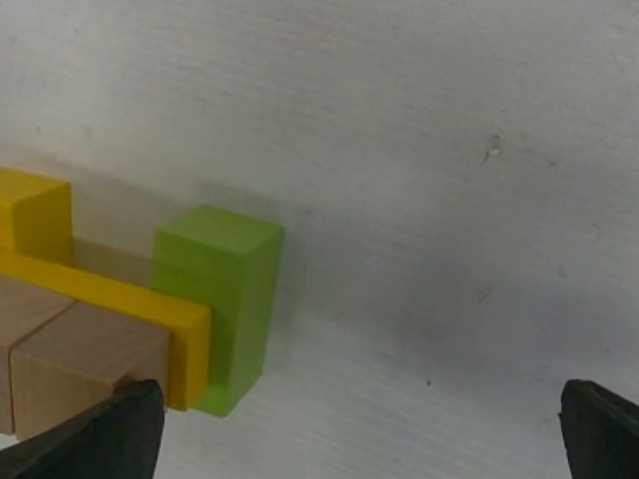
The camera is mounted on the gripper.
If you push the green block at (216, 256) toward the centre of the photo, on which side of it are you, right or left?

left

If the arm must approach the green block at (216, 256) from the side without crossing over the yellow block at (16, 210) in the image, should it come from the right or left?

right

